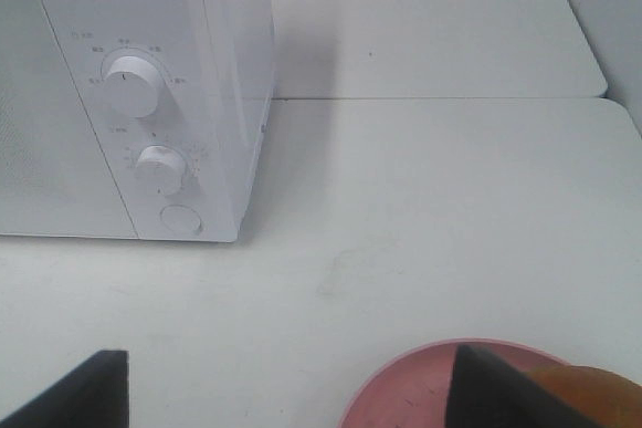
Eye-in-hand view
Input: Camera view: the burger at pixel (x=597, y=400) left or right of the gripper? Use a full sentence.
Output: The side of the gripper that the burger at pixel (x=597, y=400) is on is the right.
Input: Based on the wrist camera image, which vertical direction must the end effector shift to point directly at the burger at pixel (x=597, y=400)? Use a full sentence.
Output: In the gripper's camera frame, the direction toward the burger at pixel (x=597, y=400) is down.
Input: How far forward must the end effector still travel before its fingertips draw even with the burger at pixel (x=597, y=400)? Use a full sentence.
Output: The gripper's remaining advance to be level with the burger at pixel (x=597, y=400) is 13.6 cm.
